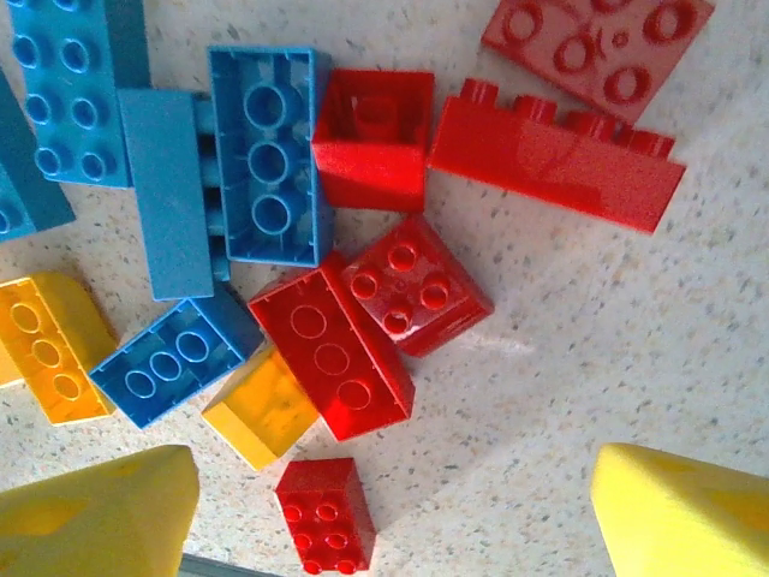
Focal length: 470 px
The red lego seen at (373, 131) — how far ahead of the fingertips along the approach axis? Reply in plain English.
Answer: Measured along the approach axis, the fingertips are short of the red lego seen at (373, 131) by 7.4 cm.
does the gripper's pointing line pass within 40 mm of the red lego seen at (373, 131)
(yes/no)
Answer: no
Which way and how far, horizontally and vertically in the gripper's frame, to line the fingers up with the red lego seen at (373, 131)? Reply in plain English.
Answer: In the tool frame, pointing the fingers straight at the red lego seen at (373, 131) calls for a shift of 0.6 cm to the left and 5.4 cm up.
